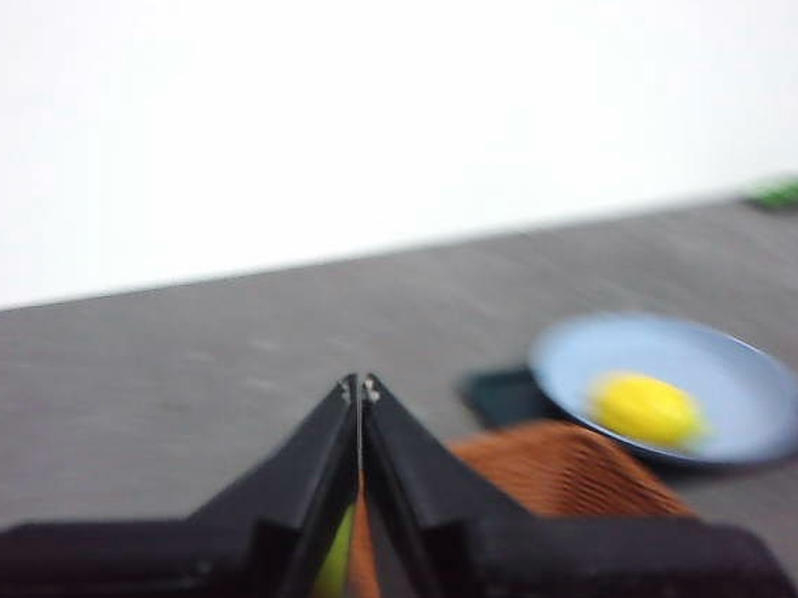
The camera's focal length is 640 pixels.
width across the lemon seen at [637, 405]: 0.048 m.
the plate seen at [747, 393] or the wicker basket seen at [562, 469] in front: The wicker basket.
